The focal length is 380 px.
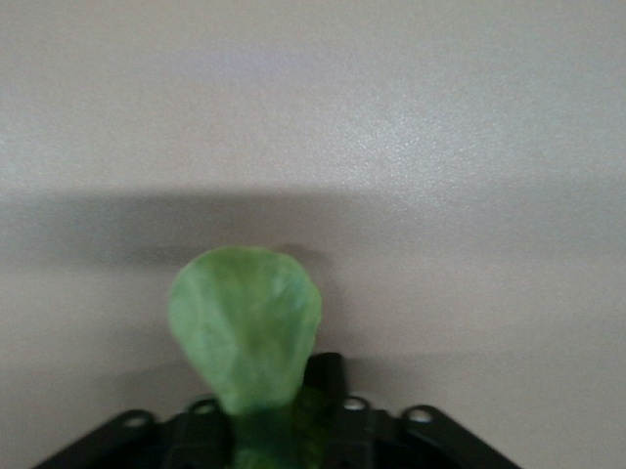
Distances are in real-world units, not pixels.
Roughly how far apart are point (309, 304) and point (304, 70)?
3.41 inches

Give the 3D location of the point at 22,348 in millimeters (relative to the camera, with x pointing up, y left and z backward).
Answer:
(-46, 120, -154)

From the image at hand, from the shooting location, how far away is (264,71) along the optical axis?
0.464 ft

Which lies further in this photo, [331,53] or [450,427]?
[331,53]

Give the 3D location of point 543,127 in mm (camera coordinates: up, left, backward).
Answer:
(42, -88, -146)

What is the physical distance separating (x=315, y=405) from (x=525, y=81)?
142 mm

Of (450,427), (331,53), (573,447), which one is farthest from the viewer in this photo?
(573,447)

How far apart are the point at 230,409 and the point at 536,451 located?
0.460ft

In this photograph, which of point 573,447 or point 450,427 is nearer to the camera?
point 450,427

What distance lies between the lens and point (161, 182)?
146 mm

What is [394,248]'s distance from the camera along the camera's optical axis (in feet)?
0.495

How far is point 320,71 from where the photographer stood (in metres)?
0.142

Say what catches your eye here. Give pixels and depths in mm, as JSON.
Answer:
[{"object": "lettuce", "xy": [245, 327], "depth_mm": 109}]

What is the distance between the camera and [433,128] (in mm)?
145

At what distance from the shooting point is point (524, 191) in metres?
0.149

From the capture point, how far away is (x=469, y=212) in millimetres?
150

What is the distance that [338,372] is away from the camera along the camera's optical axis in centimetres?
14.1
